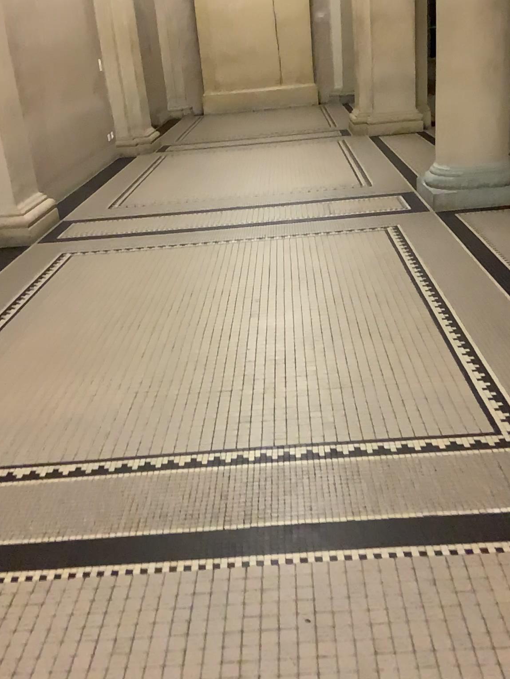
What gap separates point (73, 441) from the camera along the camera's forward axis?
263 centimetres

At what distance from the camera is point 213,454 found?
2.46 meters

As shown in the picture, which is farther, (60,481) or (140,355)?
(140,355)

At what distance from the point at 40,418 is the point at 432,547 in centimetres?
162

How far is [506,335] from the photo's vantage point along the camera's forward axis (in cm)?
309

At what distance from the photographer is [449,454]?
7.61 ft

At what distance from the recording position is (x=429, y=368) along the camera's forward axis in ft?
9.47

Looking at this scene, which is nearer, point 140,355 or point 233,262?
point 140,355

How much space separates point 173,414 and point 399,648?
1342 mm

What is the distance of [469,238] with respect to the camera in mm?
4484

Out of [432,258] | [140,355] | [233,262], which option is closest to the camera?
[140,355]

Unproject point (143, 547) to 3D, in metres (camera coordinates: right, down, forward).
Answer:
(-0.32, 0.59, 2.04)

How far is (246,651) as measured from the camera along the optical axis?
1683 millimetres

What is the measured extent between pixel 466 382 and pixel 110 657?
166 centimetres

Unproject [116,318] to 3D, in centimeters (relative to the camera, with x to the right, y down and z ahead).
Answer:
(-73, -11, 374)

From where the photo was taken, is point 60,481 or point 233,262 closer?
point 60,481

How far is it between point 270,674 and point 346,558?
415mm

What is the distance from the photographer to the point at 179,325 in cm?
358

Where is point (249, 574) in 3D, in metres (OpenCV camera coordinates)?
(-0.01, 0.62, 1.92)

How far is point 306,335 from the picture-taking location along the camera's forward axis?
331 centimetres

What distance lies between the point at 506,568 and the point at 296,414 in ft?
3.29

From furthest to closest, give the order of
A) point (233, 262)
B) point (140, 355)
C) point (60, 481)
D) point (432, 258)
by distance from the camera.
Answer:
point (233, 262) > point (432, 258) > point (140, 355) > point (60, 481)

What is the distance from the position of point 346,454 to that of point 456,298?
1.49 meters
